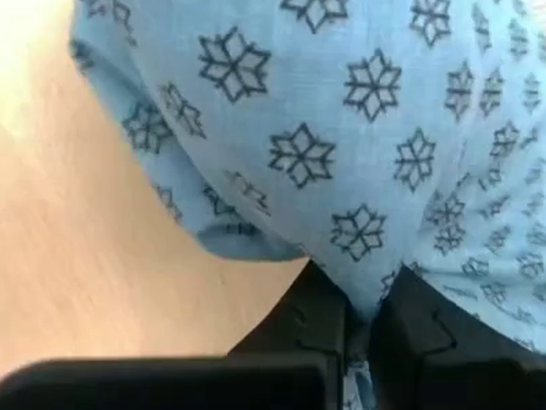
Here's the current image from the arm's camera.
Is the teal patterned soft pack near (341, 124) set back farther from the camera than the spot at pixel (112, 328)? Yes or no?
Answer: No.
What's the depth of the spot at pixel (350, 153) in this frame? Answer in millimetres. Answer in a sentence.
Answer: The estimated depth of the spot at pixel (350, 153) from the camera is 72 millimetres.
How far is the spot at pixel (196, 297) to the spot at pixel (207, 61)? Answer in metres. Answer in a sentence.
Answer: The real-world distance between the spot at pixel (196, 297) and the spot at pixel (207, 61) is approximately 0.118 metres.
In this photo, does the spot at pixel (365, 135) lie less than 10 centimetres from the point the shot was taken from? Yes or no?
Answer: Yes.
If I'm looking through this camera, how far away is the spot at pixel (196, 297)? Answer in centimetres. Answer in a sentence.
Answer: The camera is separated from the spot at pixel (196, 297) by 17.1 centimetres.
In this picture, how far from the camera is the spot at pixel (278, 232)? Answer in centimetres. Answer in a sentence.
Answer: The estimated depth of the spot at pixel (278, 232) from the camera is 8.6 centimetres.
